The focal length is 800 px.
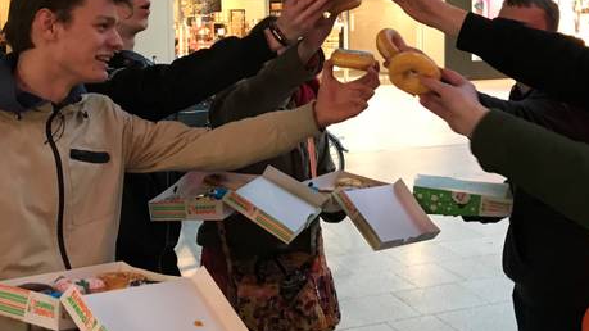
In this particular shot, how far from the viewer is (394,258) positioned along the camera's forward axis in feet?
17.6

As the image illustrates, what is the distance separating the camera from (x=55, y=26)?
5.97ft

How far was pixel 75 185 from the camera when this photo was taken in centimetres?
181

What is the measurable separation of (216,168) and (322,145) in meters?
0.91

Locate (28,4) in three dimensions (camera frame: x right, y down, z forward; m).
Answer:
(-0.61, -0.37, 1.83)

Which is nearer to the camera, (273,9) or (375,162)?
(375,162)

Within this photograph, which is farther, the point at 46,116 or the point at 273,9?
the point at 273,9

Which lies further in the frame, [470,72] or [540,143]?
[470,72]

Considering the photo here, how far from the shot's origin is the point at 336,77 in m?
2.11

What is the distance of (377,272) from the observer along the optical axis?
5.09 meters

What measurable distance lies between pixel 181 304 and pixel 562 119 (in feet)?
4.21

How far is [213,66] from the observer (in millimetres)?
2113

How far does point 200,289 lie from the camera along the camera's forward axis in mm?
1576

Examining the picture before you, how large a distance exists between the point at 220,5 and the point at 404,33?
3.82 meters

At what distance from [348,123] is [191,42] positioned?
15.0ft

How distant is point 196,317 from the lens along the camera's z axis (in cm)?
149

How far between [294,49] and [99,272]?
834 mm

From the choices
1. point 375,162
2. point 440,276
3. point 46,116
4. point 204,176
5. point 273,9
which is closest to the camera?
point 46,116

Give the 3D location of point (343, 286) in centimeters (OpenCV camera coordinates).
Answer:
(29, 72, 483)

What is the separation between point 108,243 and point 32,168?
0.81 ft

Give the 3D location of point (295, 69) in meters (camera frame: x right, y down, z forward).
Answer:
(0.00, -0.26, 2.21)

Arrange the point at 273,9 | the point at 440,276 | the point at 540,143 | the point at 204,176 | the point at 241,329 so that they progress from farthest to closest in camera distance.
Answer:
1. the point at 273,9
2. the point at 440,276
3. the point at 204,176
4. the point at 241,329
5. the point at 540,143

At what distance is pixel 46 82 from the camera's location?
72.3 inches
